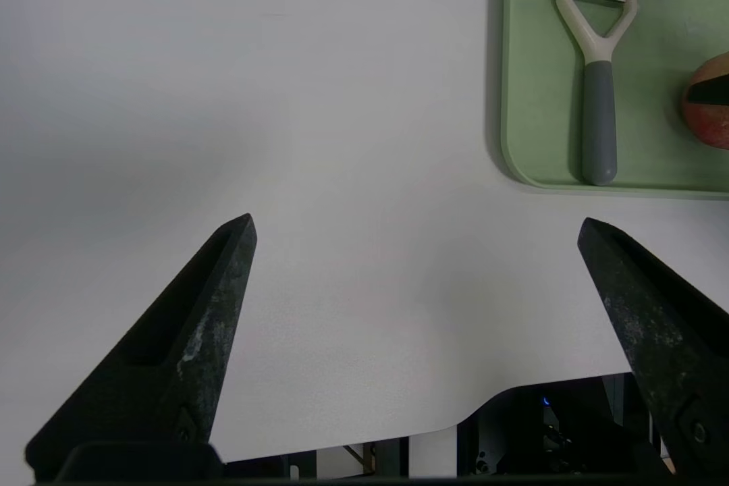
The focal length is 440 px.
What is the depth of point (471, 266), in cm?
29.6
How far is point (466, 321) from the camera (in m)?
0.297
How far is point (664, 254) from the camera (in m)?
0.348
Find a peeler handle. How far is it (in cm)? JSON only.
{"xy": [597, 127], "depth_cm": 29.8}
